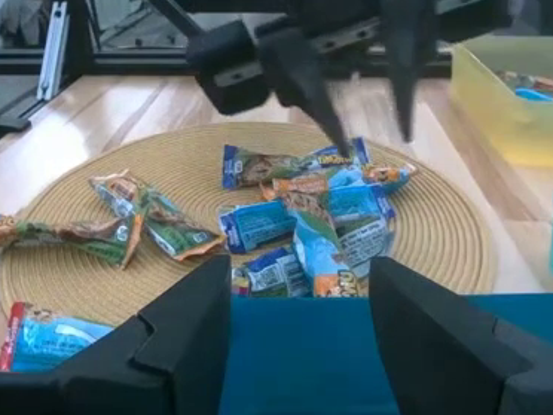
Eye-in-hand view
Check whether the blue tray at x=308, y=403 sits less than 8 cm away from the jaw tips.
no
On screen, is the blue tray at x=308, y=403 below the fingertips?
yes
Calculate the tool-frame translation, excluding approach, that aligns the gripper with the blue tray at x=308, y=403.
right 1.5 cm, down 12.5 cm
